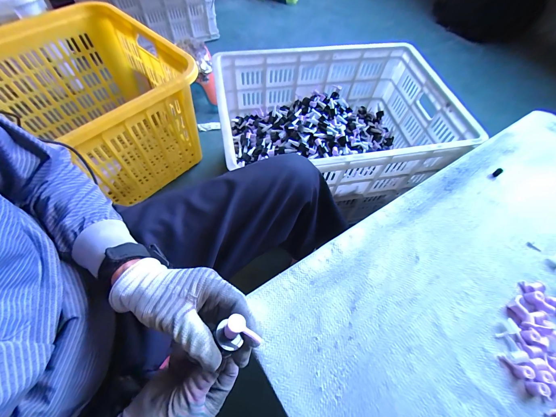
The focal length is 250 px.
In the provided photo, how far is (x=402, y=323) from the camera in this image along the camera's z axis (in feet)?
1.292

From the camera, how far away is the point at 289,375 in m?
0.354

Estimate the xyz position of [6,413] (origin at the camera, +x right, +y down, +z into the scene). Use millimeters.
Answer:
(-200, 151, 185)

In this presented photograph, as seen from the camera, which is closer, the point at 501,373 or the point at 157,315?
the point at 157,315

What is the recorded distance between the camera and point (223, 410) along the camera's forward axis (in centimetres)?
67.2

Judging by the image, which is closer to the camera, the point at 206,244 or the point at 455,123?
the point at 206,244

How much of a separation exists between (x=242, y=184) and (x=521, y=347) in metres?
0.503

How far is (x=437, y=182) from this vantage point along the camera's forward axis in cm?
54.2

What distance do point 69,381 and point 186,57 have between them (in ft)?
2.604

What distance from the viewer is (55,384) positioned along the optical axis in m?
0.236

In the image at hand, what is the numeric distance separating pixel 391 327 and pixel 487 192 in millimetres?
377

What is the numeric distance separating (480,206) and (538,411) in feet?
1.103

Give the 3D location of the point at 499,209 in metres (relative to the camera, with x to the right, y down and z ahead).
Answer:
(0.459, 0.001, 0.518)

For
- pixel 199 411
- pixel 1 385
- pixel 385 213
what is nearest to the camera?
pixel 1 385

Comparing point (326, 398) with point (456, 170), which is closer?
point (326, 398)

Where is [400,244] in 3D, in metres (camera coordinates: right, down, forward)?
(0.225, 0.067, 0.461)

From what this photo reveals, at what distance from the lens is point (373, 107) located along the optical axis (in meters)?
1.028

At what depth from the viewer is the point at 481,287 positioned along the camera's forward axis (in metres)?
0.433

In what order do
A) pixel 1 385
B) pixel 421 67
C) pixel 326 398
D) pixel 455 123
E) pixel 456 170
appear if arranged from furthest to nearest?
1. pixel 421 67
2. pixel 455 123
3. pixel 456 170
4. pixel 326 398
5. pixel 1 385

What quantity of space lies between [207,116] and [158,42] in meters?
0.466

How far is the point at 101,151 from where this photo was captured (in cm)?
67.4

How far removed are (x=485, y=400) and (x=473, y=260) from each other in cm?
21.4

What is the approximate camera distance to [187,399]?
0.836ft
